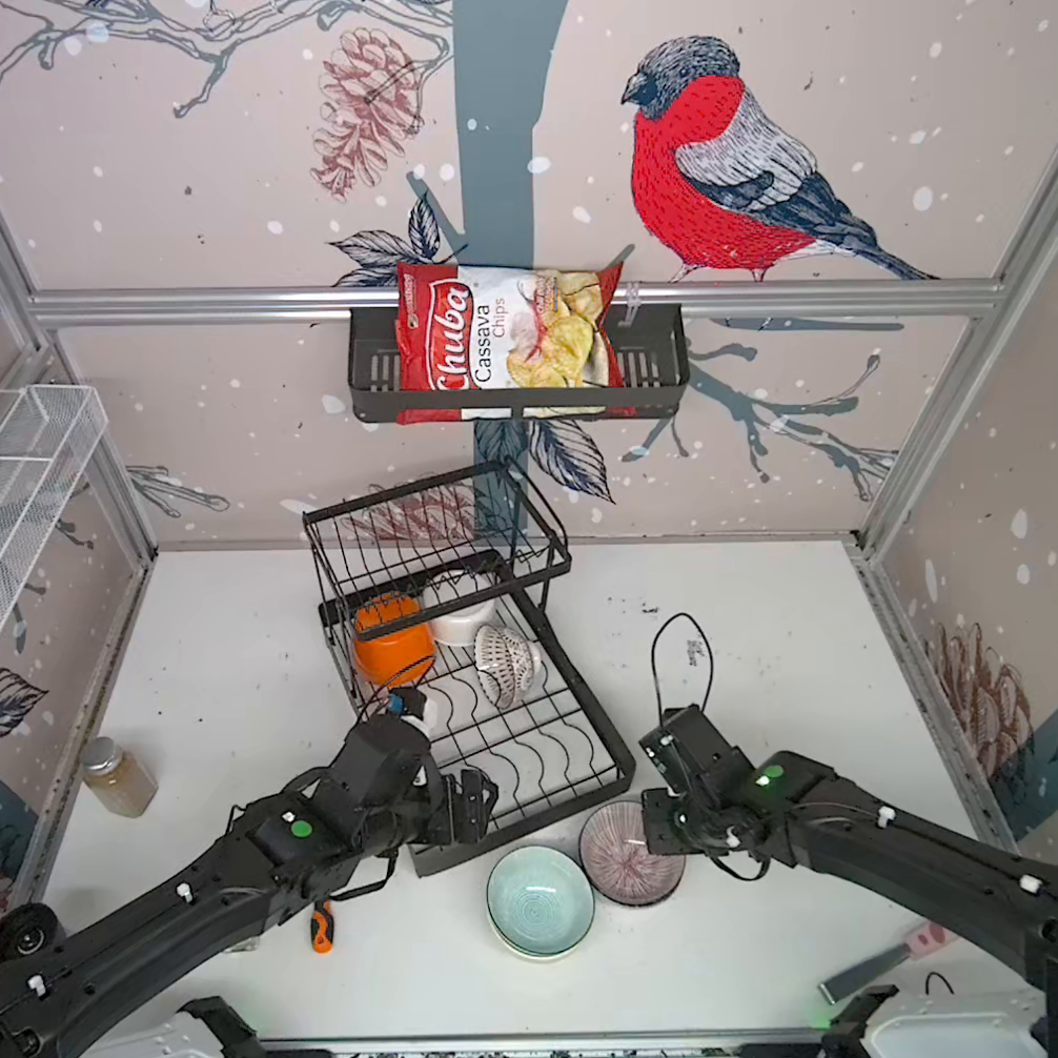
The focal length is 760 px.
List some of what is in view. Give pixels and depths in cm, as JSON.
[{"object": "white patterned bowl", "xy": [500, 662], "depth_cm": 104.6}, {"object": "white ceramic bowl", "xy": [465, 625], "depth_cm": 104.7}]
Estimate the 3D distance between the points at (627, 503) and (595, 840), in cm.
57.3
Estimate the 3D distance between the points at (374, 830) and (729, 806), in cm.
29.4
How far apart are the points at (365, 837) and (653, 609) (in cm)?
65.2
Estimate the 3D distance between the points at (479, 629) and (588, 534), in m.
0.339
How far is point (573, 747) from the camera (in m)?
0.976
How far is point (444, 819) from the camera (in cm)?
70.6
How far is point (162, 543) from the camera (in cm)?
127.5
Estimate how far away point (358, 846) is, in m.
0.605
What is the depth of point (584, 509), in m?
1.229
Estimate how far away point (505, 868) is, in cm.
82.0
